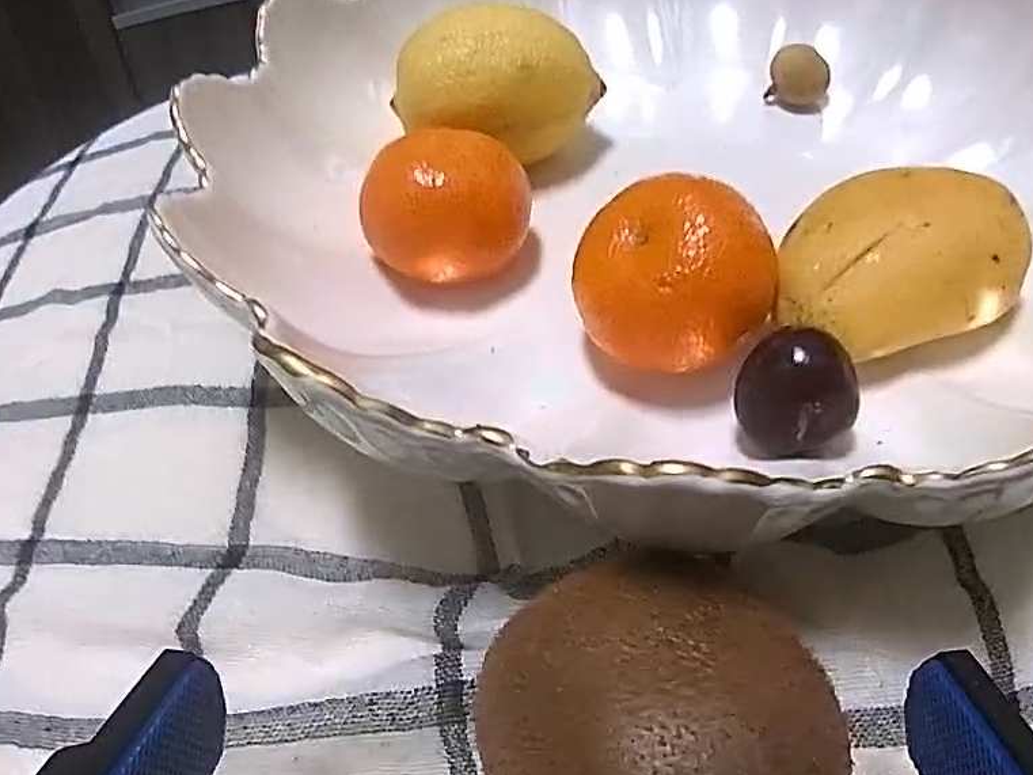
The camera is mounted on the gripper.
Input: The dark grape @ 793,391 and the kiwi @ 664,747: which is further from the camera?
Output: The more distant is the dark grape.
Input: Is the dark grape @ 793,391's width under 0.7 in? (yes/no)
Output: No
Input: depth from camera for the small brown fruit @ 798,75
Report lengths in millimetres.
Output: It's roughly 269 mm from the lens.
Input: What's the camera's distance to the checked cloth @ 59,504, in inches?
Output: Roughly 7.7 in.
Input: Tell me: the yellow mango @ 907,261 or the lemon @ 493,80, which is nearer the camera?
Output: The yellow mango is nearer the lens.
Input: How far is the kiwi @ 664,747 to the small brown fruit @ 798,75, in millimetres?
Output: roughly 242 mm
